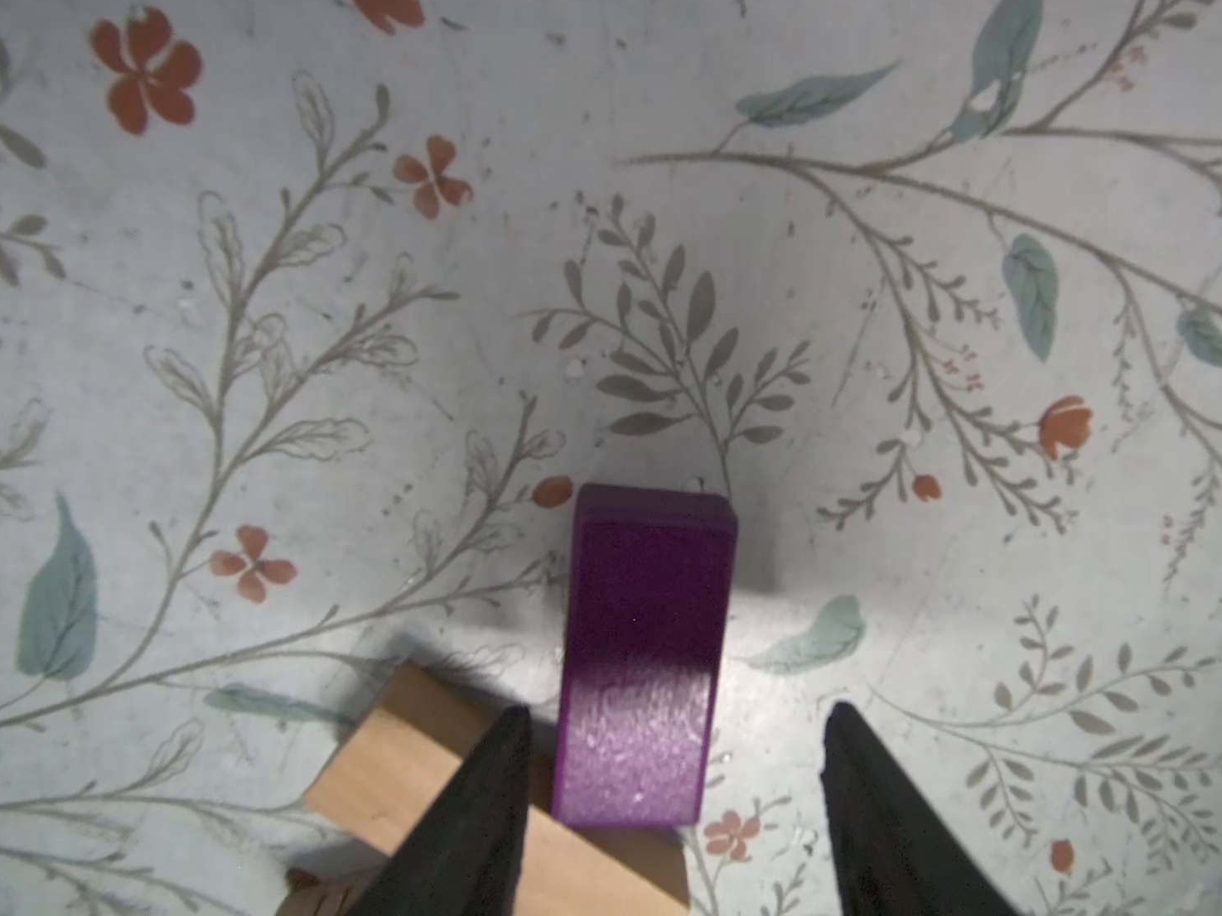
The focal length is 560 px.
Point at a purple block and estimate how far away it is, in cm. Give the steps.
Position in the image: (641, 653)
Edges: (564, 654), (719, 667)
Span in pixels = sqrt((719 - 564)**2 + (667 - 654)**2) = 156 px
Real span ~ 2.7 cm
Distance = focal length * real span / span in pixels = 560 * 2.7 / 156 = 9.7 cm
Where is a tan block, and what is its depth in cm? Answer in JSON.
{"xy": [411, 749], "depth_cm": 9.9}
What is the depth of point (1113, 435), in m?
0.11
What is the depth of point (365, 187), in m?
0.09
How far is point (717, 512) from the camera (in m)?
0.10
